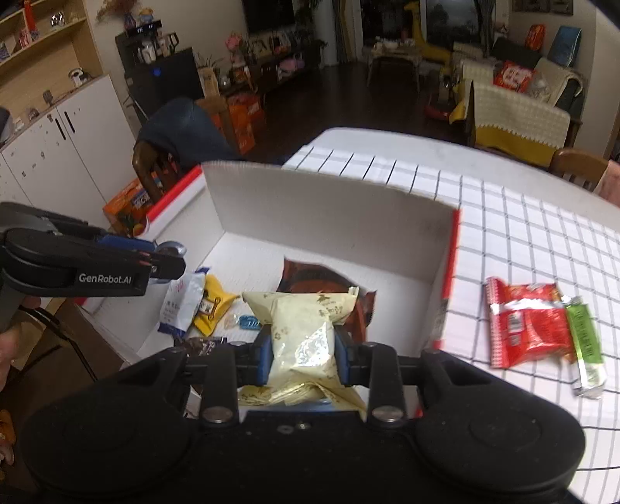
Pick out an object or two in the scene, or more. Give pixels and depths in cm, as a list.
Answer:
- pale yellow snack bag [302,330]: 12.9 cm
- checked tablecloth [522,232]: 32.0 cm
- red wrapper [527,323]: 21.5 cm
- brown packet [310,277]: 23.4 cm

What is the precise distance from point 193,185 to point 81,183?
1614 millimetres

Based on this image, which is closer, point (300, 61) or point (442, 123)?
point (442, 123)

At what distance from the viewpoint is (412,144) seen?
486mm

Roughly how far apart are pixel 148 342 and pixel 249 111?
228.7 centimetres

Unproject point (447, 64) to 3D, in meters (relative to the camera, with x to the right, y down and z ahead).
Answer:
(2.083, -2.887, 3.035)

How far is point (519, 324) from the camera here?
0.220m

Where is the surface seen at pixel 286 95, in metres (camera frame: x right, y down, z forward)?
(-0.189, -1.896, 2.845)

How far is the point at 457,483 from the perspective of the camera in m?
0.034

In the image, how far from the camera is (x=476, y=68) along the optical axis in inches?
65.68

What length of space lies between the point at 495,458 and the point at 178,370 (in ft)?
0.272

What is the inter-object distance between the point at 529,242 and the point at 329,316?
1.147 ft

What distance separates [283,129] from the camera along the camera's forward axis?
7.318 ft

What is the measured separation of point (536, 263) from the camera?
0.937 feet

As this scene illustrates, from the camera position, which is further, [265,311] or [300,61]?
[300,61]

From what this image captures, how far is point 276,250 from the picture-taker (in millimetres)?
348

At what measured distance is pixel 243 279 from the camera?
328mm

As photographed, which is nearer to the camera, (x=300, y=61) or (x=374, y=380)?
(x=374, y=380)
